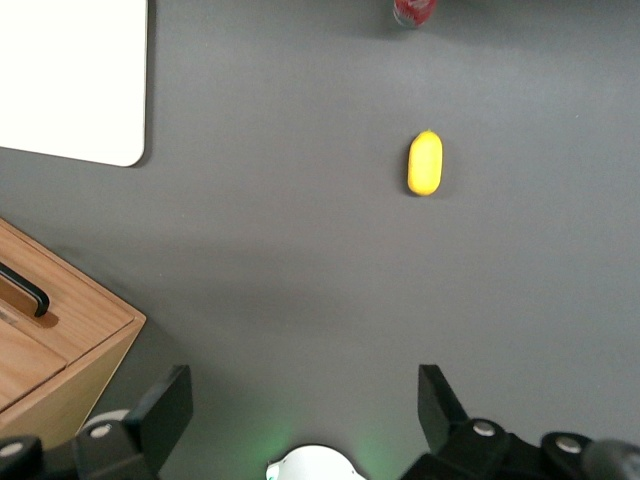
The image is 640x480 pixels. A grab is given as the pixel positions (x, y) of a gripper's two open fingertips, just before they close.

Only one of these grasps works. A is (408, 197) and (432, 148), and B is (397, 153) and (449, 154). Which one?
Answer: B

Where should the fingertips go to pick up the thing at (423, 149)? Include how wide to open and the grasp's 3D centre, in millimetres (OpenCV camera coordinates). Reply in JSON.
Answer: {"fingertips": [[400, 162], [445, 163]], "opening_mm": 63, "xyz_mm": [137, -108, 536]}

